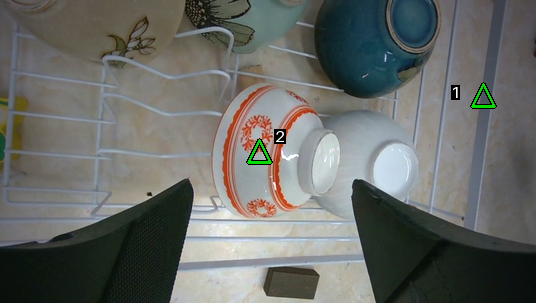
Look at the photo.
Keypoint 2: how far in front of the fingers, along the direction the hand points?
Roughly 34 millimetres.
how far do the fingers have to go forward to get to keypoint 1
Keypoint 1: 113 millimetres.
